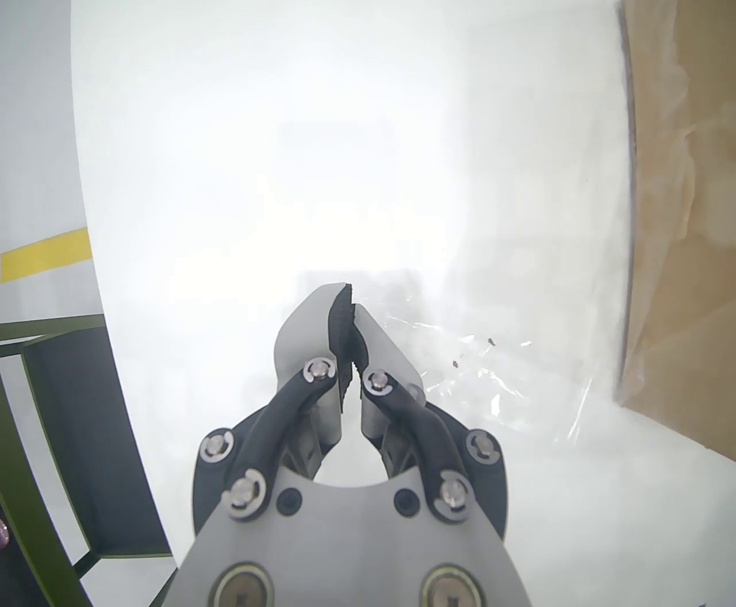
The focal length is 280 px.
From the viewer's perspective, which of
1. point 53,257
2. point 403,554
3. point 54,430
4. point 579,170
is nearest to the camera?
point 403,554

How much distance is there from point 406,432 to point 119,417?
864 millimetres

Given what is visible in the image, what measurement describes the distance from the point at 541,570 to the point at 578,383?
0.427 ft

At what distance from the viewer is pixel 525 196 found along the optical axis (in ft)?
0.470

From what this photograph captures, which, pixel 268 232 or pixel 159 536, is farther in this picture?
pixel 159 536

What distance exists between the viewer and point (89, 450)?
0.672m

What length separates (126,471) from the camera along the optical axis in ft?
2.195

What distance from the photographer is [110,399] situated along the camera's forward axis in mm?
653

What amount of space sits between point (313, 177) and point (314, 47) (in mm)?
70

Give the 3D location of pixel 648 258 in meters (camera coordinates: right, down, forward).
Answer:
(0.152, -0.025, 0.130)

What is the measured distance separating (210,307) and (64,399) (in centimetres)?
87.3

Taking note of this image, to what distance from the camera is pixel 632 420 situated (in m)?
0.152

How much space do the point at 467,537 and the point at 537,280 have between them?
138mm

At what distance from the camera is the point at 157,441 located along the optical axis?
0.549ft

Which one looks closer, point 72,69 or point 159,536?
point 72,69

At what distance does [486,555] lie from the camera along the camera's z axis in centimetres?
5.0

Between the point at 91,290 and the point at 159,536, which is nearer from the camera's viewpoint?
the point at 159,536

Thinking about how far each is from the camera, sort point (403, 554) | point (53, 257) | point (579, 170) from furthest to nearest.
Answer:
point (53, 257) → point (579, 170) → point (403, 554)

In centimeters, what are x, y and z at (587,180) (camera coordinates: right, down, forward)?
(12.7, -6.9, 14.1)

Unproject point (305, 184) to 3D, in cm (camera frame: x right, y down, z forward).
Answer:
(-2.5, -6.8, 14.9)

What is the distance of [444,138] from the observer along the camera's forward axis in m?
0.143

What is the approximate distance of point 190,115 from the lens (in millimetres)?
148

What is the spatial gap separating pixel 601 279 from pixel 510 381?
2.97 inches
